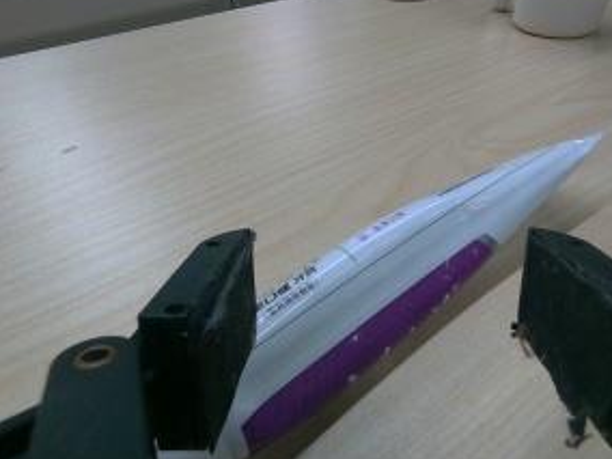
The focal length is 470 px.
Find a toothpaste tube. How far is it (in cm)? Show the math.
Pixel: (345, 307)
Opposite edges: (334, 250), (403, 335)
Size in the image = √((403 - 334)² + (335 - 250)²) = 109 px
Physical size ≈ 3.4 cm
Depth = focal length × physical size / size in the image = 470 × 3.4 / 109 = 14.7 cm
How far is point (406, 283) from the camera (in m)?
0.14
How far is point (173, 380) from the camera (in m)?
0.07
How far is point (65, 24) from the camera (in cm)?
132.7
